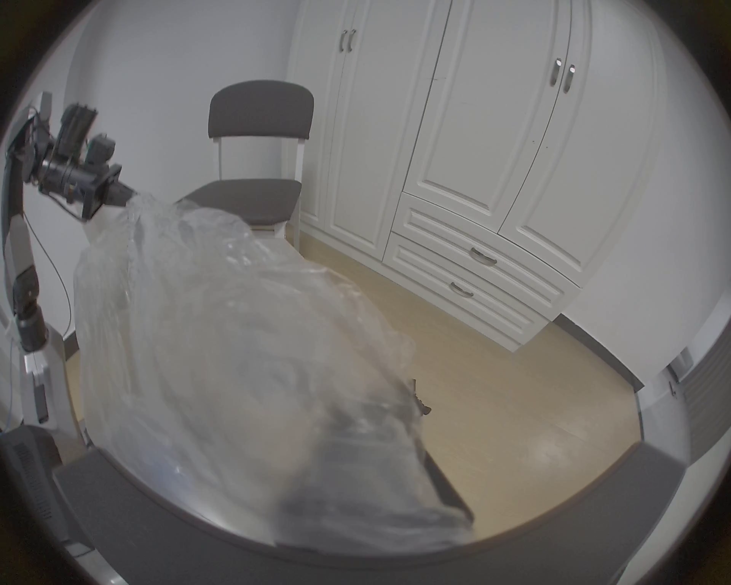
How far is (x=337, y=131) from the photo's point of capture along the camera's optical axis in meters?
0.728

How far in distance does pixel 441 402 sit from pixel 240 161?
63.79 inches

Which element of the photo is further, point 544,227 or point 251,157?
point 251,157

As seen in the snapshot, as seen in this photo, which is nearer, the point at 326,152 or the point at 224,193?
the point at 224,193

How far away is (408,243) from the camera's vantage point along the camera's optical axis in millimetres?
851

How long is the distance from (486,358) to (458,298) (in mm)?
298

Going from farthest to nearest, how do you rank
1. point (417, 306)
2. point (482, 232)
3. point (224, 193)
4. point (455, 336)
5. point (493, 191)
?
point (417, 306) → point (455, 336) → point (482, 232) → point (493, 191) → point (224, 193)

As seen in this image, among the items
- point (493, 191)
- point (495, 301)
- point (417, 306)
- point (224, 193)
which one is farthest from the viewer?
point (417, 306)

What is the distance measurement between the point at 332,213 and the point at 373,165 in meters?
0.348

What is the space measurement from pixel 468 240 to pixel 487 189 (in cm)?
19.7

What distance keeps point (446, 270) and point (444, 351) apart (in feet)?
1.108

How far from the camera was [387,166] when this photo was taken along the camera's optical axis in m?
0.712

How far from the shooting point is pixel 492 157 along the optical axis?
1.629ft

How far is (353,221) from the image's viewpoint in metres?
0.957

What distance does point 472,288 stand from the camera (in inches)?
30.69

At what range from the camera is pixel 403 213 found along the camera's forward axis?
78.4 centimetres

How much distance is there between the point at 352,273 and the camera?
1011 mm

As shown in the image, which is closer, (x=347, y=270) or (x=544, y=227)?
(x=544, y=227)

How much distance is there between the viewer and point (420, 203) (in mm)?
721

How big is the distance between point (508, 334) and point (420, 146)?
0.862m

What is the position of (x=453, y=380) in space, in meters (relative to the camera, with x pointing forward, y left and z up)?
(0.675, -0.331, -0.329)

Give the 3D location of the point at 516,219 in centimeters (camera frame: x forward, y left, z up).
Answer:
(55.2, -51.5, 24.9)

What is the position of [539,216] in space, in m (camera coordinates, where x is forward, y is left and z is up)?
(0.499, -0.576, 0.252)
